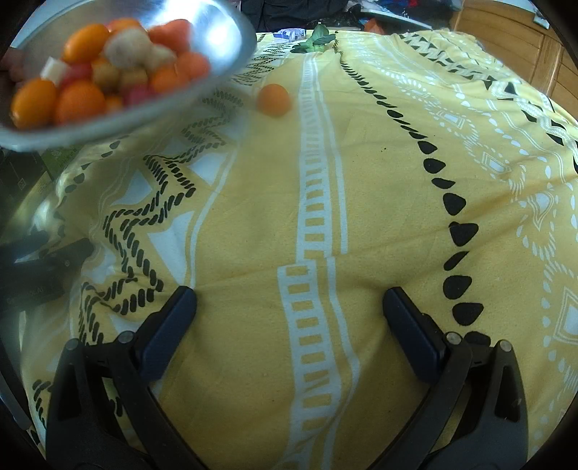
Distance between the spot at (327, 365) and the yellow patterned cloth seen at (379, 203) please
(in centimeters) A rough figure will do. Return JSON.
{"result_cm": 9}
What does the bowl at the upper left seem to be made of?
Shiny metal
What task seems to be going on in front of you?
A bowl of round, colorful items seems to be being moved or tipped over a patterned cloth.
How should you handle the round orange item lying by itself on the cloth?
Grip it gently, without squeezing
